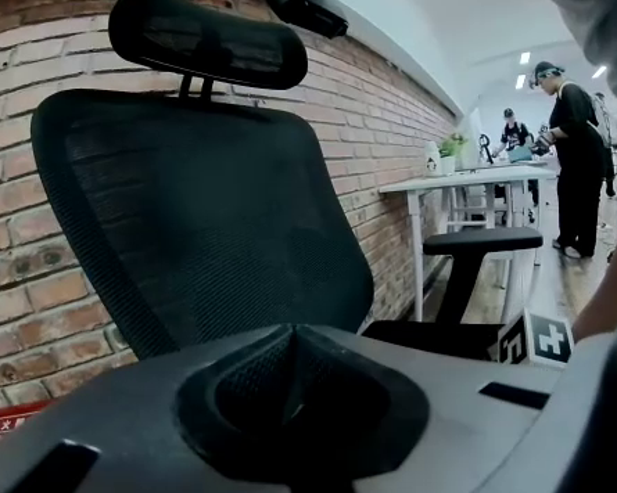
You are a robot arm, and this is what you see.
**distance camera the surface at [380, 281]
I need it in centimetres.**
87.5 centimetres

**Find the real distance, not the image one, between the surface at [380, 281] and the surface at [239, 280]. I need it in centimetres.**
71.2 centimetres

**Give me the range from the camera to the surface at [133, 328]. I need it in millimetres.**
164 millimetres

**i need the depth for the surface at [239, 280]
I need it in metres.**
0.302 metres

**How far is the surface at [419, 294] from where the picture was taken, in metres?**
0.825 metres

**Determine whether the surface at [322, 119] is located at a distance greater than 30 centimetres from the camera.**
Yes

